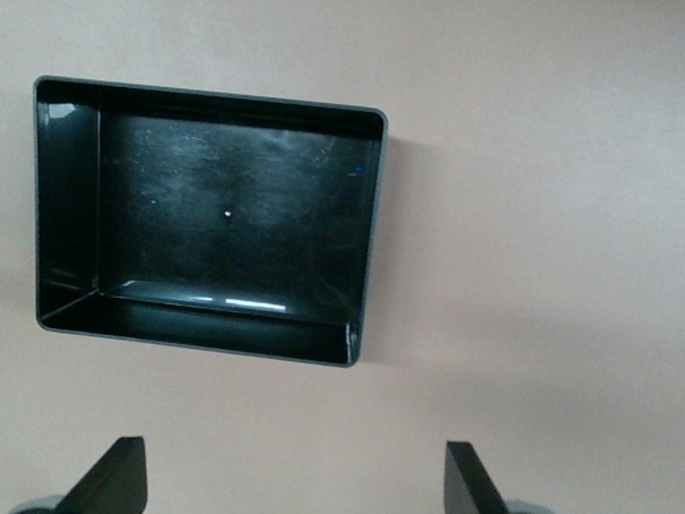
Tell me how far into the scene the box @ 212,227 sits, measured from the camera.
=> 22.5 inches.
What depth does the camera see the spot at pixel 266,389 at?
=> 23.6 inches.
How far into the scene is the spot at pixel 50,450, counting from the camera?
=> 24.6 inches.
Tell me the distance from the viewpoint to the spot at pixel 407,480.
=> 24.0 inches.
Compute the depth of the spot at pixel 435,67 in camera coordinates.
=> 21.0 inches.
